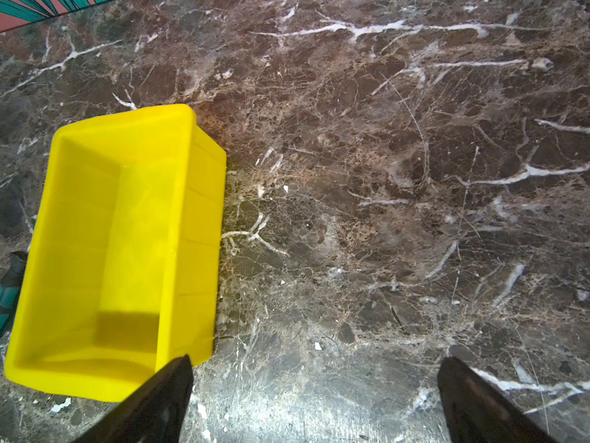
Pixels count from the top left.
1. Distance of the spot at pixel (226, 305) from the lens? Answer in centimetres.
27.2 centimetres, roughly.
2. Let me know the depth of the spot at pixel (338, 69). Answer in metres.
Roughly 0.291 metres from the viewpoint.
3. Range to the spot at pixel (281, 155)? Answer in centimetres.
That's 29.0 centimetres.
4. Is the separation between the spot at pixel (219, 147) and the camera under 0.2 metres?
No
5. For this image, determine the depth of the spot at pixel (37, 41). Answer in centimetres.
Approximately 48.8 centimetres.
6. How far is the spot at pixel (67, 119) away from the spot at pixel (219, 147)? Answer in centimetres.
30.7 centimetres
